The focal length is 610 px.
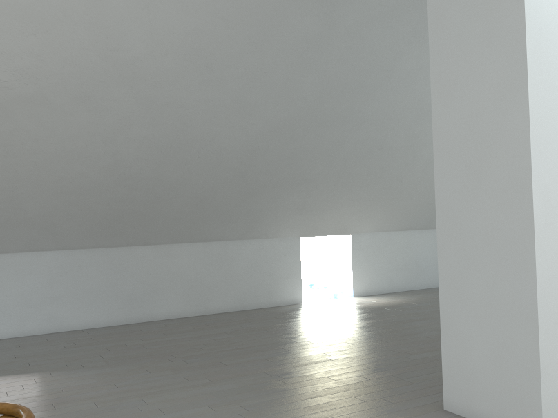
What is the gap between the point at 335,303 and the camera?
818 centimetres

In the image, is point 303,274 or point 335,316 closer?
point 335,316

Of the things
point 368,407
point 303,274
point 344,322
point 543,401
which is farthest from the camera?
point 303,274

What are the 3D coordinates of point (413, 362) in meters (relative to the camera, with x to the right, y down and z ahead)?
(1.07, 1.22, 4.87)

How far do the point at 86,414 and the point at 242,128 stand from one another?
3.23 meters

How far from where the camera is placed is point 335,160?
7157 mm

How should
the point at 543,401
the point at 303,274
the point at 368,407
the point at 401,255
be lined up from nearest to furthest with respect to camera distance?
the point at 543,401 < the point at 368,407 < the point at 401,255 < the point at 303,274

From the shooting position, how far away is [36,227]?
640 centimetres

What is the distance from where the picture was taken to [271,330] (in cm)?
648

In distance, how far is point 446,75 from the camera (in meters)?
3.60

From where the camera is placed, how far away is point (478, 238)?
3.42 meters

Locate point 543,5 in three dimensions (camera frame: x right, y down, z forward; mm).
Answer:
(1376, -1063, 3174)

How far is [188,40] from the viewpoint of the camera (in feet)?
16.7

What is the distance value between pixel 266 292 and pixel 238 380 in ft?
11.6

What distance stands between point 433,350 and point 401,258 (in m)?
3.97

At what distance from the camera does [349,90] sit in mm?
6226

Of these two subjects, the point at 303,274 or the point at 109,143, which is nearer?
the point at 109,143

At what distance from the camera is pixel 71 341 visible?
6250 millimetres

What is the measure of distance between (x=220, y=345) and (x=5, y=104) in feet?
9.29

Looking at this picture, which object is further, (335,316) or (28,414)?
(335,316)

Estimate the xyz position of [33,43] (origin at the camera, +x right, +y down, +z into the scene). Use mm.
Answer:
(-1859, -1253, 4639)

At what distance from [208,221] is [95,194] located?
1.52m

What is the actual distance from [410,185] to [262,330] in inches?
120
